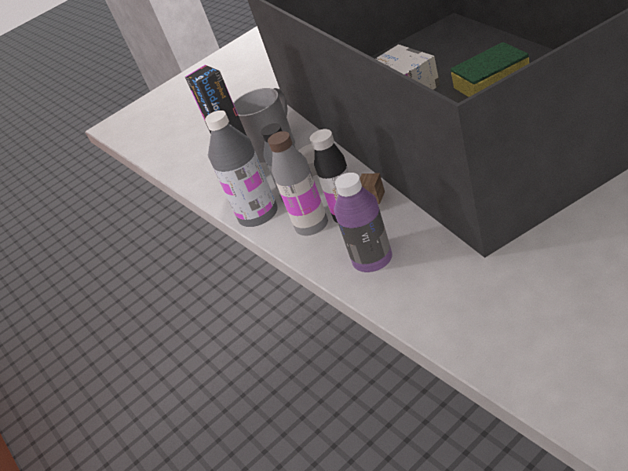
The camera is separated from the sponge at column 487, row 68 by 1109 mm.
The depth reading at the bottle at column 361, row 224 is 843 mm.
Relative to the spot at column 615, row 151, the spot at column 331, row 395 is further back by 802 mm.
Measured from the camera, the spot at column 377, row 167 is 1035 mm away.
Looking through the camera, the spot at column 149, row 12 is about 2518 mm away.
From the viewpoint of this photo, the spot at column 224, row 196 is 1126 mm away.
